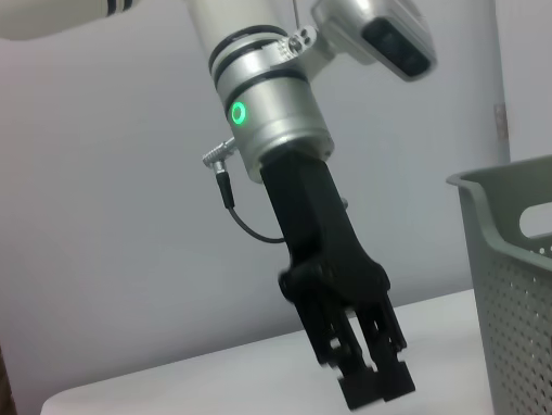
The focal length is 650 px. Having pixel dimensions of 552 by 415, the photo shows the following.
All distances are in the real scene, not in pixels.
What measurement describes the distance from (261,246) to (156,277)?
0.13 m

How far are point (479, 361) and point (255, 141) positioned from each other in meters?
0.34

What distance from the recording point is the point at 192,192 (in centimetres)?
77.8

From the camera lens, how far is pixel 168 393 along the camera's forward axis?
0.68 meters

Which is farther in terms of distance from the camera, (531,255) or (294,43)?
(294,43)

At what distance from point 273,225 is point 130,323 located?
0.20m

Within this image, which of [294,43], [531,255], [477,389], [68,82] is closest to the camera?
[531,255]

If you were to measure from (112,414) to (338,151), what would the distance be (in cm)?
39.2

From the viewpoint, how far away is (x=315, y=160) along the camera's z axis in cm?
43.3

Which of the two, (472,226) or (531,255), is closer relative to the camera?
(531,255)

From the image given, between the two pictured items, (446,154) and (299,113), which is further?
(446,154)

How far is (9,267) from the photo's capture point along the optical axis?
75.3 centimetres

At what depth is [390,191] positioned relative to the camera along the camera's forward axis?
825mm

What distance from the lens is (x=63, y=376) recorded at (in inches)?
30.67

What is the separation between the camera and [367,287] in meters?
0.41

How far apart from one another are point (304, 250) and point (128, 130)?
403 mm

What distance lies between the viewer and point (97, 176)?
2.479 ft

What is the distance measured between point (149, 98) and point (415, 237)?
37.3 centimetres

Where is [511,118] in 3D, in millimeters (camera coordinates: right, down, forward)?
(294, -111, 819)

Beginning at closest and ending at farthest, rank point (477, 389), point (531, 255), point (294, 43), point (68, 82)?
point (531, 255) < point (294, 43) < point (477, 389) < point (68, 82)

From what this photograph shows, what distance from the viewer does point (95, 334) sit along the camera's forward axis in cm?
78.0

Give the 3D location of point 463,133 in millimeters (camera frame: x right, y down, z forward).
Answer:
(238, -94, 830)

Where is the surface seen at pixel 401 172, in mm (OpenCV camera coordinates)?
(159, -44, 824)
